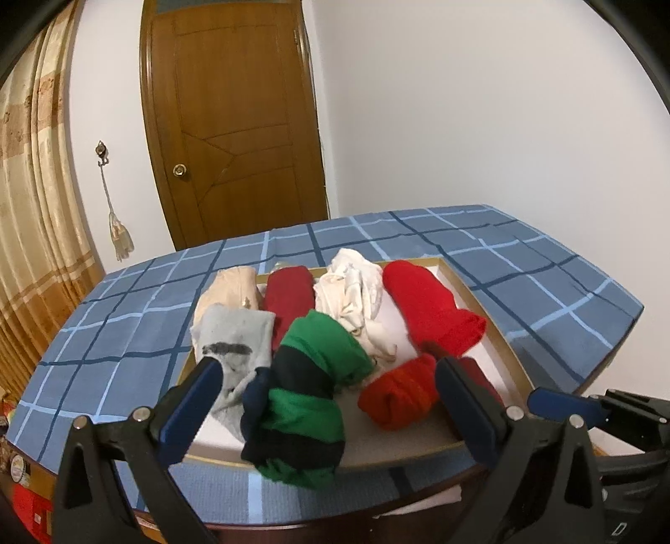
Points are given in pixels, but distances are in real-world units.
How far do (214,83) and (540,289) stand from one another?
4.730 ft

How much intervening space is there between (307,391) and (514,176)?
2.511 ft

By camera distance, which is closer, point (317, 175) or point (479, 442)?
point (479, 442)

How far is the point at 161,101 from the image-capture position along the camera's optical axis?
0.77 metres

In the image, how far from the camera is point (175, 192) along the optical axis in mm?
1022

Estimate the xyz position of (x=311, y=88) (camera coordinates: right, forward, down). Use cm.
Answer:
(-9.1, 110.6, -109.9)

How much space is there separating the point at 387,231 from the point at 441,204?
1.565 feet

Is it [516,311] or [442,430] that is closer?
[442,430]

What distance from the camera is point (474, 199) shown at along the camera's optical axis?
70.6 cm

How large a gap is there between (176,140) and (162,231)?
1.489ft

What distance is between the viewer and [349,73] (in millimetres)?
924

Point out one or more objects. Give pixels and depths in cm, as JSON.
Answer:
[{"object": "shallow wood-rimmed drawer", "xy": [511, 356], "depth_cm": 18.3}, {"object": "blue checked table", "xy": [126, 318], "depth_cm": 34.0}, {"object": "wooden door", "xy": [234, 138], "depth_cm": 105.4}, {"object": "green-and-navy roll", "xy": [310, 385], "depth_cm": 16.5}, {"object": "bright red roll", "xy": [432, 306], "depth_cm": 23.4}, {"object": "orange-red roll", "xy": [398, 392], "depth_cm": 14.8}]

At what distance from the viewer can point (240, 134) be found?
41.70 inches

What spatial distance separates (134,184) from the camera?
88.6cm

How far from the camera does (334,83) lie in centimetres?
104.8

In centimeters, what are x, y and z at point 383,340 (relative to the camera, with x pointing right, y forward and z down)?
(4.8, 21.9, 4.7)

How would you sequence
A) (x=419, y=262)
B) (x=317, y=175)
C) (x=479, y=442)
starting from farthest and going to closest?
(x=317, y=175) > (x=419, y=262) > (x=479, y=442)

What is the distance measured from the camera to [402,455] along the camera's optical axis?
0.15 meters
